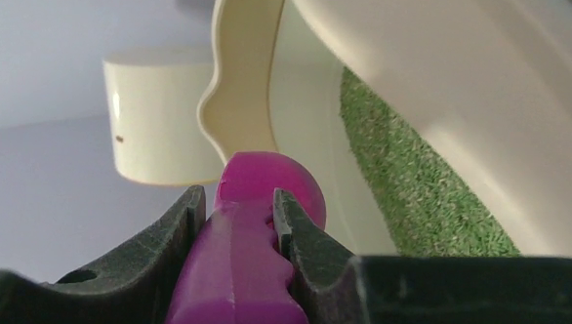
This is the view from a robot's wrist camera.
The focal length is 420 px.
From the camera, how far is the spot at pixel x=179, y=126, in millimetres? Roughly is fine. Number only. Answer: 560
From the camera, how far is the spot at pixel x=217, y=128, in millimetres? Roughly is fine. Number only. Answer: 400
From the camera, how far is the spot at pixel x=273, y=288, in millimetres? Roughly is fine. Number only. Answer: 81
From the camera, how far is the spot at pixel x=568, y=105, in millimetres? Roughly is fine. Number only. Answer: 143
From the camera, how far is the spot at pixel x=485, y=70, in millimetres? Roughly is fine. Number only. Answer: 155
From the camera, how far is the spot at pixel x=501, y=31, in millimetres? Roughly is fine. Number only. Answer: 163
